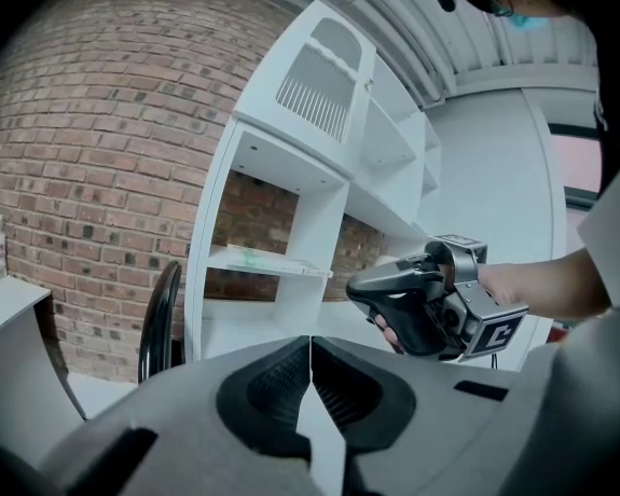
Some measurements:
### Hey, which is nearer the camera, the spot at x=301, y=156 or the spot at x=179, y=333?
A) the spot at x=179, y=333
B) the spot at x=301, y=156
B)

### I'd like the distance from the camera to the spot at x=396, y=164.
A) 69.8 centimeters
B) 18.0 centimeters
C) 9.2 centimeters
D) 35.5 centimeters
A)

### Judge whether the spot at x=386, y=356 lies more than 12 centimeters away from the camera.
A) Yes
B) No
B)

### what depth is the spot at x=340, y=236 at
A) 568.0 centimeters
B) 82.3 centimeters
C) 298.3 centimeters
D) 156.7 centimeters
B)

### In this image, is the spot at x=375, y=186 over 100 centimeters away from the camera?
A) No
B) Yes
A)

### What is the depth value of the spot at x=423, y=131?
A) 198.3 centimeters
B) 60.9 centimeters
C) 109.9 centimeters
B)

### In the actual world, the spot at x=179, y=333 is how far from the spot at x=423, y=131?
A) 66.5 centimeters
B) 135.7 centimeters
B)

### How far does the spot at x=340, y=236 sit from the spot at x=375, y=186?
A) 32.0 centimeters
B) 17.9 centimeters
A)

